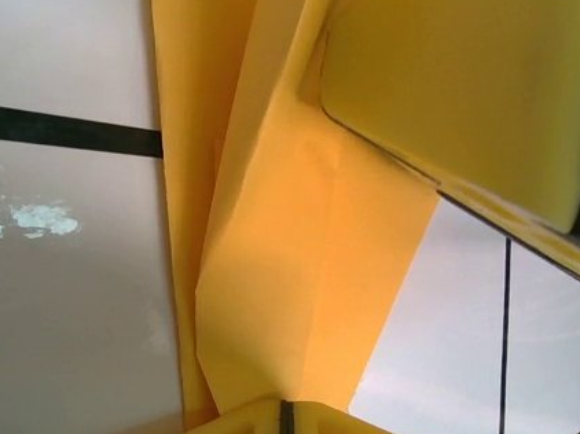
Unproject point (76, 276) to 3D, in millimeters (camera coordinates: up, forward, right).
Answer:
(-8, 72, -29)

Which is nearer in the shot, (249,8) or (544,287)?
(249,8)

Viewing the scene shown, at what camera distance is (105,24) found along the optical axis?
0.245ft

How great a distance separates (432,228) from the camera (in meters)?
0.139

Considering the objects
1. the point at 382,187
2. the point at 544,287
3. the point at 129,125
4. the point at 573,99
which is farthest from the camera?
the point at 544,287

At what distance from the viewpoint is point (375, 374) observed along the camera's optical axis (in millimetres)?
122

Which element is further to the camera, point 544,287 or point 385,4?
point 544,287

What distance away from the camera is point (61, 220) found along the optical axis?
0.070m

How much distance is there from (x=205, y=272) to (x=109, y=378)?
0.067 ft

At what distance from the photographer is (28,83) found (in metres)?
0.067

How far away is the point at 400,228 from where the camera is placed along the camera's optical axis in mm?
122

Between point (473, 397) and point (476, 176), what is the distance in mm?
117

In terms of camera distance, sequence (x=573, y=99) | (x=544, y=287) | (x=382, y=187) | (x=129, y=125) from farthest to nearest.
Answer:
(x=544, y=287) → (x=382, y=187) → (x=129, y=125) → (x=573, y=99)

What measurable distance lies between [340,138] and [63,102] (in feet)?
0.153

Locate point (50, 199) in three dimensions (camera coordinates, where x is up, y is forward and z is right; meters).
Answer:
(0.002, 0.069, -0.031)

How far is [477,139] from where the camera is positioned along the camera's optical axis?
0.062 metres

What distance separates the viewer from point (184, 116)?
8.3 cm

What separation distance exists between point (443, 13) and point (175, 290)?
0.176ft

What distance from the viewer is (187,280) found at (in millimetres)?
85

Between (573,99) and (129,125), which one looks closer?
(573,99)

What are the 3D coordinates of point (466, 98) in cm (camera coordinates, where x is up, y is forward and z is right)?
(1.4, 6.3, 2.0)
